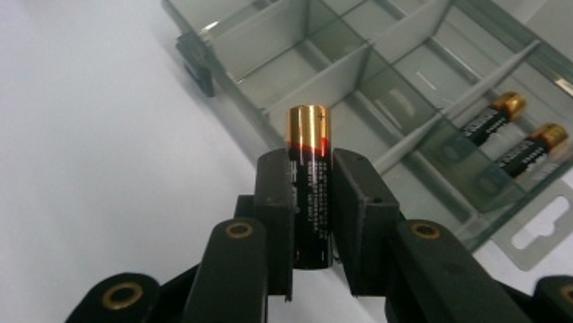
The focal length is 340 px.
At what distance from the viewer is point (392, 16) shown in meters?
0.221

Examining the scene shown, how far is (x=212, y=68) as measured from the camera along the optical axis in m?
0.171

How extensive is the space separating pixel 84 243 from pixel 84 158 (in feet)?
0.164

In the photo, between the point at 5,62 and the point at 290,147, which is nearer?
the point at 290,147

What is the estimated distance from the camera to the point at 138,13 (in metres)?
0.231

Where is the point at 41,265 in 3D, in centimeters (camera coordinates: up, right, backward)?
(-5.5, -13.1, -17.4)

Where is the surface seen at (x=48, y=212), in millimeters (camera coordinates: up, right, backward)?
(-29, -133, -184)

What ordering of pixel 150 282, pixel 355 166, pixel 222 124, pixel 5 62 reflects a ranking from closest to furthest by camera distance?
pixel 150 282
pixel 355 166
pixel 222 124
pixel 5 62

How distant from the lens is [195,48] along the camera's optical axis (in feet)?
0.566

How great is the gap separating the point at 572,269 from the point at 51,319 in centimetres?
25.9

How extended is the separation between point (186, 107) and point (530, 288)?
20.6cm

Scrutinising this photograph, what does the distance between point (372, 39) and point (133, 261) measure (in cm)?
16.6

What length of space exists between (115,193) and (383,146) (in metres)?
0.153

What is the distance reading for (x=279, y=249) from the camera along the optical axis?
77 mm

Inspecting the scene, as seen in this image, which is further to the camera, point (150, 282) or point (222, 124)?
point (222, 124)

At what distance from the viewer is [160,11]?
230mm

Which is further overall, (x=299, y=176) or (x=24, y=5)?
(x=24, y=5)

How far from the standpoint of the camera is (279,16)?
18.4cm

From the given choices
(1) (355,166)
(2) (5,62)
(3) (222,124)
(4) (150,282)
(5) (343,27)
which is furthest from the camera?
(2) (5,62)

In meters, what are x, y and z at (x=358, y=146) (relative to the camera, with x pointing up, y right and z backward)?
(0.009, 0.040, -0.191)

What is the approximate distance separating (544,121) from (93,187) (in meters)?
0.257

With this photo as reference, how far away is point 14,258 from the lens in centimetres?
17.6

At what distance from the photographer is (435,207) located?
0.177 m
